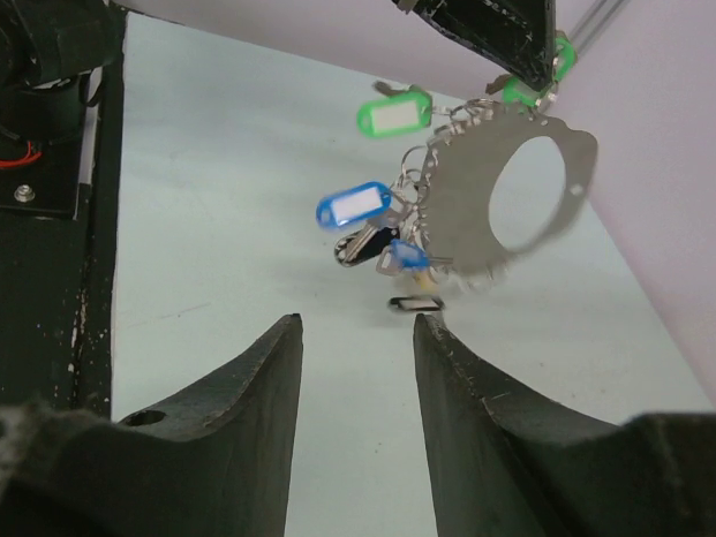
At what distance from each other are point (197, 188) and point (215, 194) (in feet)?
0.057

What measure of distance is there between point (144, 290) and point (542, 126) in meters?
0.322

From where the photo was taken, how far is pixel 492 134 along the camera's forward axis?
0.281 m

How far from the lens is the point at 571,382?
549 millimetres

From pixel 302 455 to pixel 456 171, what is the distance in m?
0.243

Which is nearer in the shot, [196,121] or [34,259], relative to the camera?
[34,259]

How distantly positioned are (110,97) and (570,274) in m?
0.595

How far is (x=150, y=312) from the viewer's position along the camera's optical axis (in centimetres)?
39.6

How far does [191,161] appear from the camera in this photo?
1.656 ft

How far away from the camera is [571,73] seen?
2.867 feet

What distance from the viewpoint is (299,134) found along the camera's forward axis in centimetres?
60.0

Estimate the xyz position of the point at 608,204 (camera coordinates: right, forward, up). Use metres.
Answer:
(0.404, 0.796, 0.103)

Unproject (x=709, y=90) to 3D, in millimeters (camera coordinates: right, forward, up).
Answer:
(480, 667, 243)

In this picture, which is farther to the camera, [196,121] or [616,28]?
[616,28]

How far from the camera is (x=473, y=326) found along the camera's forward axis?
536 mm

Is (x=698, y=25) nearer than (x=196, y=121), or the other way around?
(x=196, y=121)

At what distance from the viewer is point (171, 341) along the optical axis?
390mm
